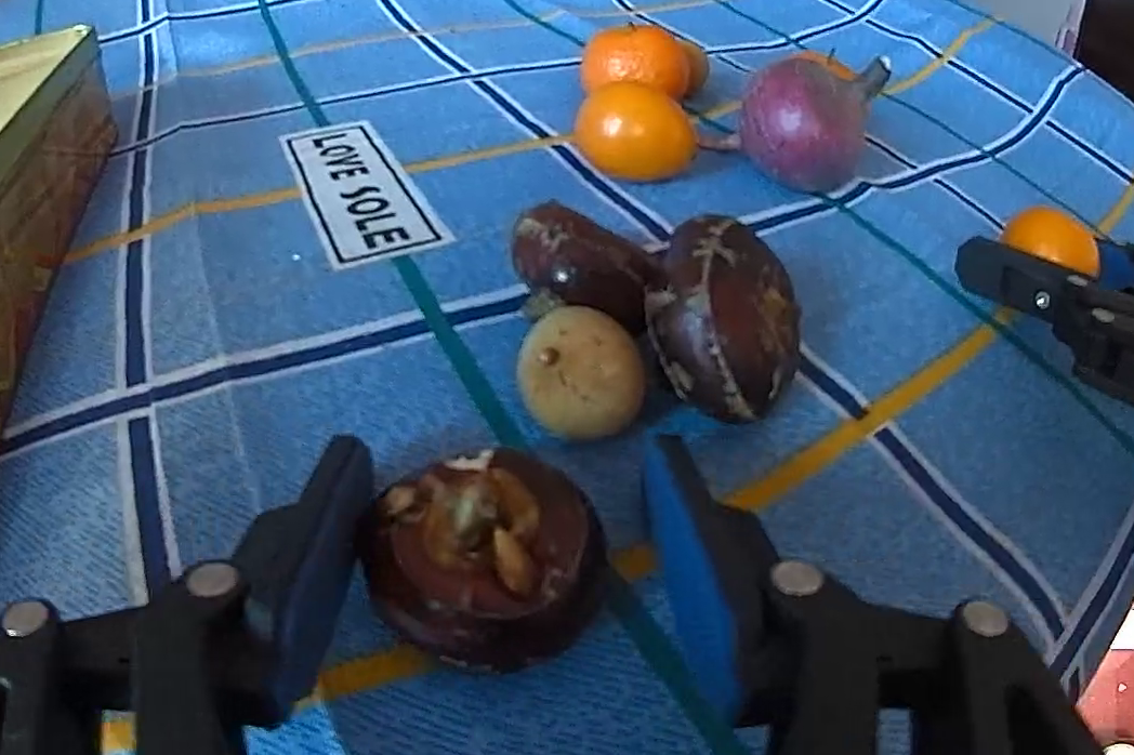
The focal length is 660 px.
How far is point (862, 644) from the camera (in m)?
0.059
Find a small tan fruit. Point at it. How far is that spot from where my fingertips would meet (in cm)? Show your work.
Where the fingertips would meet: at (505, 457), depth: about 13.1 cm
Small tan fruit: at (581, 371), depth: about 12.7 cm
Forward = object depth - fingertip depth = 12.7 - 13.1 = -0.4 cm
Right of the fingertips: about 1.5 cm
Down from the fingertips: about -1.8 cm
Total distance = sqrt(forward^2 + right^2 + down^2) = sqrt((-0.4)^2 + 1.5^2 + (-1.8)^2) = 2.4 cm
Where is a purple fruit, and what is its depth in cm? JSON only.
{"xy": [803, 126], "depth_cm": 20.8}
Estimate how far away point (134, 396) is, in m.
0.139
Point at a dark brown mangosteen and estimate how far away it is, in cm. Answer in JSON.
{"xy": [484, 558], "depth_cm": 9.2}
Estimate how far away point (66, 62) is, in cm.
19.4
